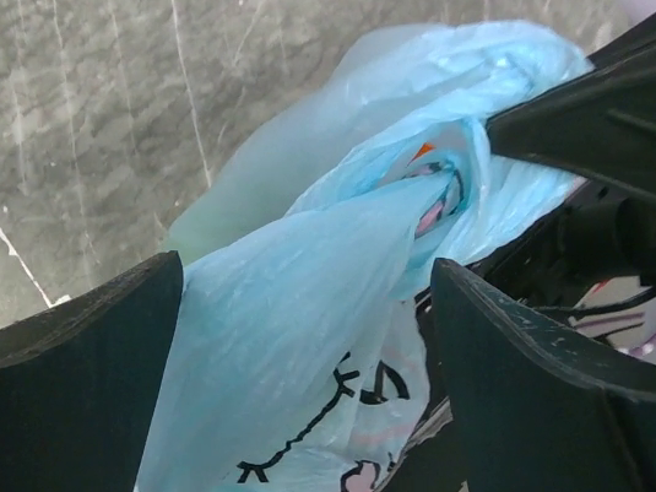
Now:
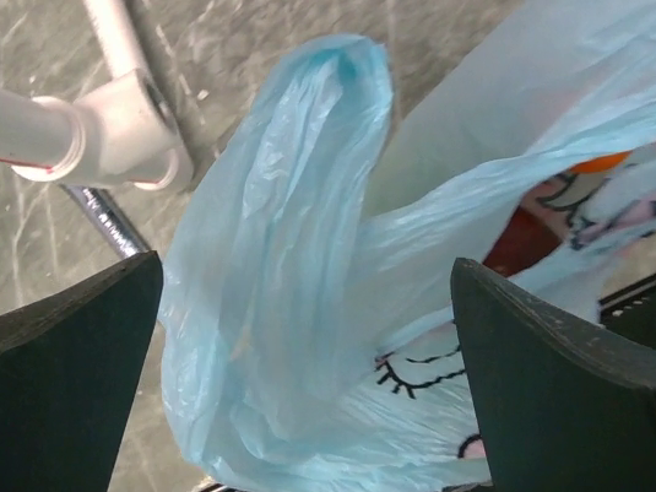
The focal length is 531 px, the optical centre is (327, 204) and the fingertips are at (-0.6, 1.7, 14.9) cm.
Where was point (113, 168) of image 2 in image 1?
out of view
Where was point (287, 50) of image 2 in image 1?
[61, 66]
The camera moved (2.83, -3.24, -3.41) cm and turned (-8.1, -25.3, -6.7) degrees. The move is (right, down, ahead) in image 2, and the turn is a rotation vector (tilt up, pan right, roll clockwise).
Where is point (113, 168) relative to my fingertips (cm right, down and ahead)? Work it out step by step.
Same point in image 1: out of view, so can't triangulate
Estimated depth ≈ 22.8 cm
Right of the camera = (x - centre x) × depth / focal length = (113 - 327) × 22.8 / 531 = -9.2 cm
Down from the camera = (y - centre y) × depth / focal length = (168 - 204) × 22.8 / 531 = -1.5 cm
From the fingertips = (right, down, depth) - fingertips = (-9.2, -1.5, 22.8) - (-0.6, 1.7, 14.9) = (-8.6, -3.2, 7.9) cm
Between the fingers? no
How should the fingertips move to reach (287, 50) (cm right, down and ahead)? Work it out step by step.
Same point in image 1: (61, 66)
Lens distortion: small
Corrected for the turn = (61, 66) rotated by (8.1, 25.3, 6.7) degrees = (329, -15)
Shift in y = -15 - 50 = -65 px
Pixels from centre = -15 - 204 = -219 px
Depth = (focal length × move down - pixels from centre × move ahead) / shift = (531 × (-3.24) - (-219) × (-3.41)) / (-65) = (-1720.44 - 746.79) / (-65) = -2467.23 / (-65) = 38.0 cm
Right of the camera = (x - centre x) × depth / focal length = (287 - 327) × 38.0 / 531 = -2.9 cm
Down from the camera = (y - centre y) × depth / focal length = (50 - 204) × 38.0 / 531 = -11.0 cm
From the fingertips = (right, down, depth) - fingertips = (-2.9, -11.0, 38.0) - (-0.6, 1.7, 14.9) = (-2.3, -12.7, 23.1) cm
Between the fingers? no
